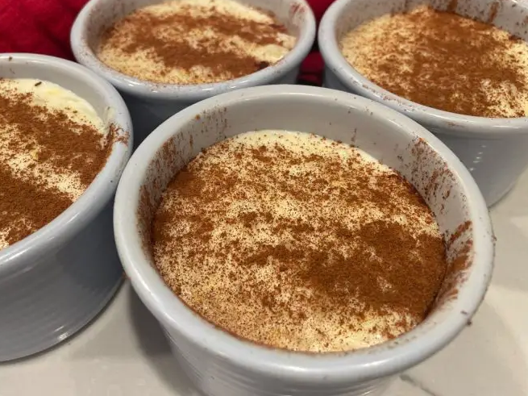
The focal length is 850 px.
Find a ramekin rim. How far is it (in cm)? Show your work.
Location: (288, 359)
Endpoints: (117, 227), (478, 304)
Size in the image = √((478 - 117)² + (304 - 227)²) = 369 px
Real size ≈ 9.3 cm
Distance = focal length · real size / size in the image = 850 · 9.3 / 369 = 21.4 cm
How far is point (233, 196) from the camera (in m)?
0.262
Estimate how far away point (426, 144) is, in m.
0.252
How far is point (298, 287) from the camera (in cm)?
23.6
